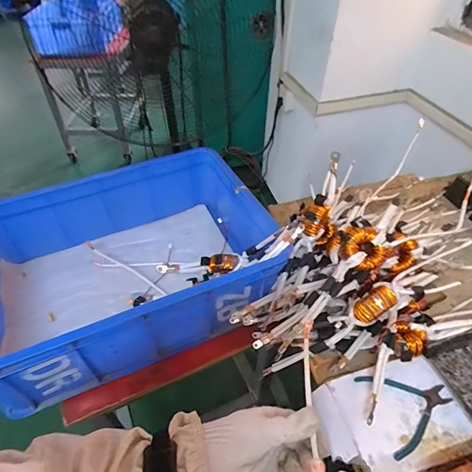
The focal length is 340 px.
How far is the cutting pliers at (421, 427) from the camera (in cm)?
55.9
